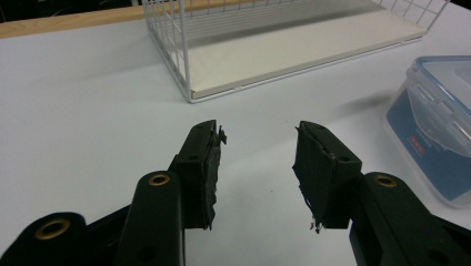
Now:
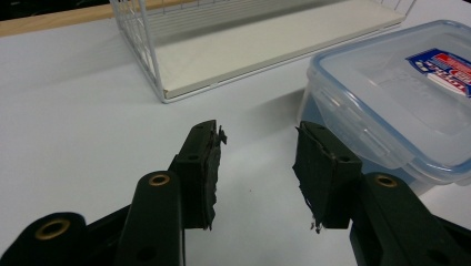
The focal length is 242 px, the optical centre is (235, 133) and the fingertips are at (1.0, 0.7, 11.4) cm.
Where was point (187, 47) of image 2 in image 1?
[213, 50]
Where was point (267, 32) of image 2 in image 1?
[289, 40]
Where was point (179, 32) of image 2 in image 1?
[206, 36]
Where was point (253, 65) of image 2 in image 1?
[276, 72]
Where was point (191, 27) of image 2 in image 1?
[217, 31]
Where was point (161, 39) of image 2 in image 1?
[189, 41]
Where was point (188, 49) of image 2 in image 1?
[214, 52]
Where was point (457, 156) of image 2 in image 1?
out of view
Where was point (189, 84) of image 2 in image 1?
[215, 86]
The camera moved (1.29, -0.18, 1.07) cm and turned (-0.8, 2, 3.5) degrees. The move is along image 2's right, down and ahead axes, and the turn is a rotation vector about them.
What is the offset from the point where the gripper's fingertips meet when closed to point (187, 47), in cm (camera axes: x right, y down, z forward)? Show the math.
Same point in image 1: (213, 50)
Lens distortion: small
Corrected for the turn = (213, 50) rotated by (0.8, -2, -3.5) degrees = (199, 48)
Shift in x = 199 - 187 = 12 px
Pixels from centre = 199 - 235 = -36 px
Depth = (focal length × move right - pixels from centre × move ahead) / shift = (242 × 1.29 - (-36) × 1.07) / 12 = (312.18 - (-38.52)) / 12 = 350.7 / 12 = 29.2 cm
Right of the camera ≈ -5.9 cm
Down from the camera ≈ -10.5 cm
From the fingertips = (right, down, depth) - fingertips = (-5.9, -10.5, 29.2) - (1.0, 0.7, 11.4) = (-6.9, -11.2, 17.8) cm
Would closing now pinch that exact spot? no
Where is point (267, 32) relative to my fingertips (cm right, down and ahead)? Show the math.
Same point in image 1: (289, 40)
Lens distortion: small
Corrected for the turn = (289, 40) rotated by (0.8, -2, -3.5) degrees = (275, 34)
Shift in x = 275 - 267 = 8 px, too small to triangulate
Estimated depth ≈ 31.4 cm
Right of the camera = (x - centre x) × depth / focal length = (267 - 235) × 31.4 / 242 = 4.2 cm
Down from the camera = (y - centre y) × depth / focal length = (32 - 133) × 31.4 / 242 = -13.1 cm
From the fingertips = (right, down, depth) - fingertips = (4.2, -13.1, 31.4) - (1.0, 0.7, 11.4) = (3.2, -13.8, 20.0) cm
Would closing now pinch that exact spot? no
